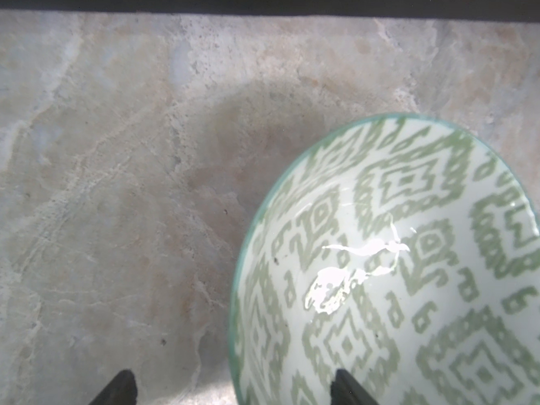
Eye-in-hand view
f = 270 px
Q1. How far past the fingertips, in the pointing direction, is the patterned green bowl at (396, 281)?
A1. 4.3 centimetres

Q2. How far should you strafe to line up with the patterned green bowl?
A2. 7.7 centimetres to the right

